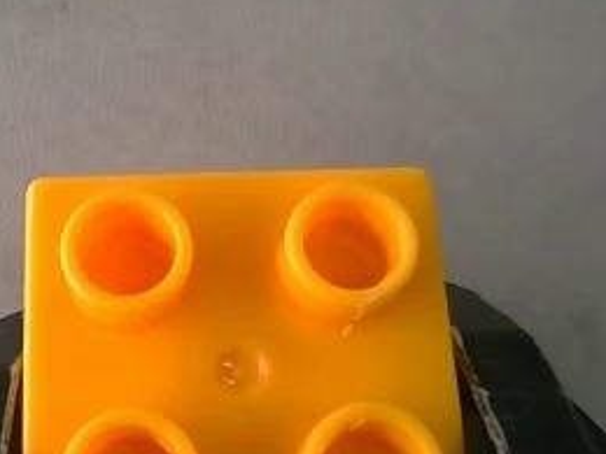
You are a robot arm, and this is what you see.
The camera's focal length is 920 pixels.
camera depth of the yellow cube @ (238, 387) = 7.2 cm
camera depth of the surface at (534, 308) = 9.3 cm
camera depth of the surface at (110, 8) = 11.8 cm
